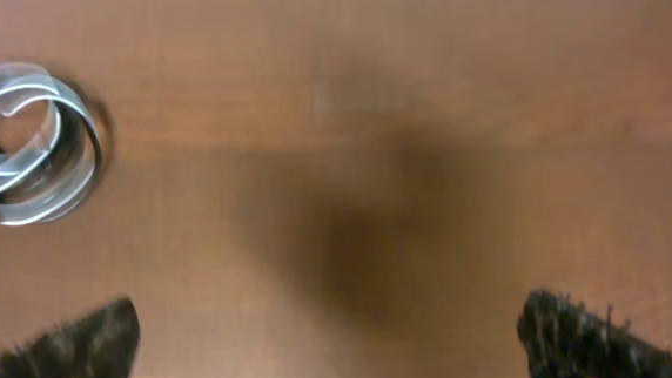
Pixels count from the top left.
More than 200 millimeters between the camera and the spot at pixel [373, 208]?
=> yep
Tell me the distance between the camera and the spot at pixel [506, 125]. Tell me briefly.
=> Approximately 329 millimeters.
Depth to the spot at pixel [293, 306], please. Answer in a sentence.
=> It's roughly 251 millimeters from the lens.
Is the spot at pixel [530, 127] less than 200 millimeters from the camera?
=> nope
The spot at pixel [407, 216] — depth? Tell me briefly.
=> 286 millimeters.
